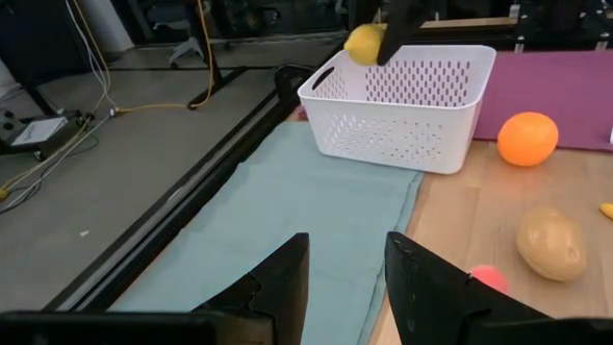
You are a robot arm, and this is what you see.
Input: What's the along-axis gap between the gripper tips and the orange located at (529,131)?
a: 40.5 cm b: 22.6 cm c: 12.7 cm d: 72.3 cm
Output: b
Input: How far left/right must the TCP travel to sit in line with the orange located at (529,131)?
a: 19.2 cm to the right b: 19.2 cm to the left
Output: a
